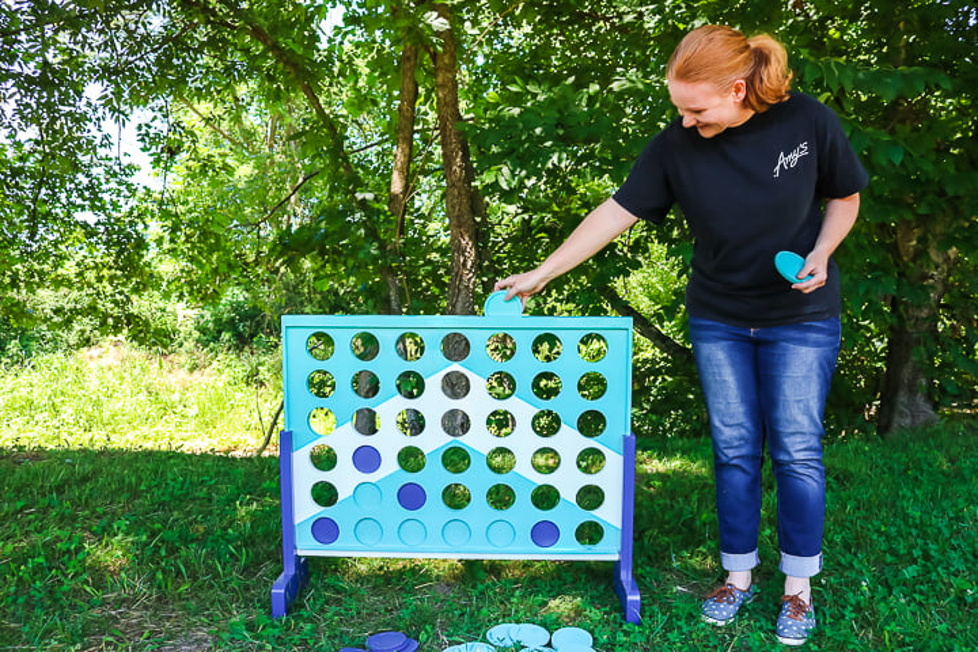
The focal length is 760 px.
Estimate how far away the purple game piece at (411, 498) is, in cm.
260.0
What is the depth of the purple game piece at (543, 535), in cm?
256.2
